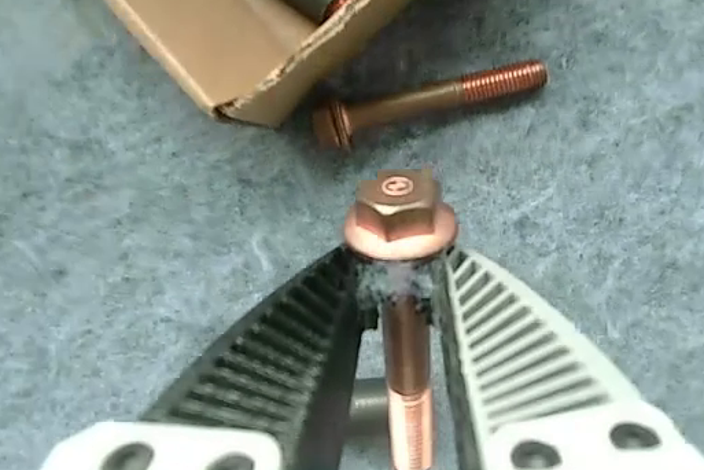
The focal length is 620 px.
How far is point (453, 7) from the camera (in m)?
0.204
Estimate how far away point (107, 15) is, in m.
0.211
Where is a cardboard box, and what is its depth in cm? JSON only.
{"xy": [133, 8], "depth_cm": 15.5}
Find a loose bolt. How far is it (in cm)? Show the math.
Pixel: (428, 99)
Edge pixels: (313, 130), (547, 81)
Size in the image = sqrt((547 - 313)^2 + (130 - 81)^2) = 239 px
True size ≈ 7.5 cm
Distance from the camera = focal length * true size / size in the image = 620 * 7.5 / 239 = 19.5 cm
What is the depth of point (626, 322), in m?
0.199
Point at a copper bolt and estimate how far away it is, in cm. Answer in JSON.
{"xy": [400, 219], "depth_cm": 11.4}
